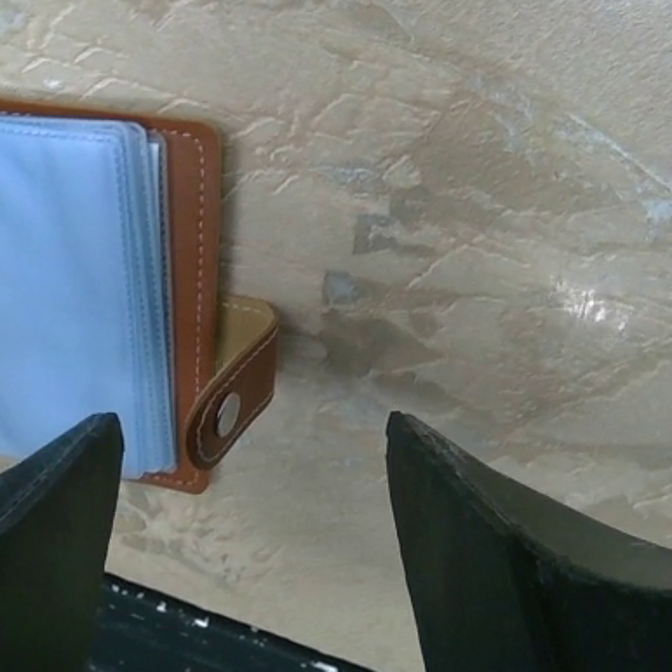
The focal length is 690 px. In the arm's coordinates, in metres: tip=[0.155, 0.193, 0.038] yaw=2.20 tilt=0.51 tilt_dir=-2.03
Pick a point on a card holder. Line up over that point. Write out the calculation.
Card holder: at (218, 376)
Where the gripper would land: (275, 384)
Error right in the picture ~ -0.009 m
Error up in the picture ~ 0.008 m
Picture right, in the arm's axes = (cos(yaw), sin(yaw)) = (cos(2.20), sin(2.20)) = (-0.589, 0.808)
Picture up, in the arm's axes = (-sin(yaw), cos(yaw)) = (-0.808, -0.589)
Move = error right * picture right + error up * picture up = -0.009 * (-0.589, 0.808) + 0.008 * (-0.808, -0.589) = (-0.001, -0.012) m
Target = tip + move = (0.155, 0.193) + (-0.001, -0.012) = (0.154, 0.181) m
Distance to move = sqrt((-0.001)**2 + (-0.012)**2) = 0.012 m
Lined up before the move (within 0.02 m)? 0.012 < 0.02, so yes
